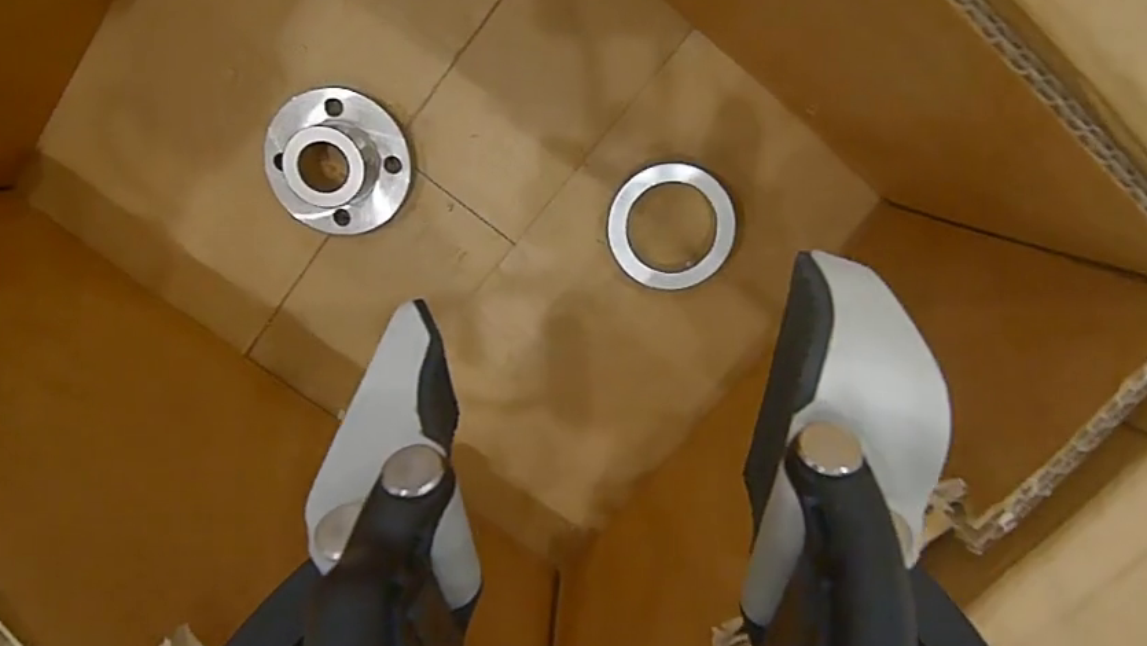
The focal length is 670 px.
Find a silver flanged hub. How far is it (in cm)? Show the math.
Pixel: (338, 162)
Edge pixels: (337, 87), (337, 234)
Size in the image = 234 − 87 = 147 px
True size ≈ 5.8 cm
Depth = focal length × true size / size in the image = 670 × 5.8 / 147 = 26.4 cm
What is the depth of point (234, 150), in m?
0.264
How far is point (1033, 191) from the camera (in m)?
0.156
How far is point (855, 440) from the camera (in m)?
0.085
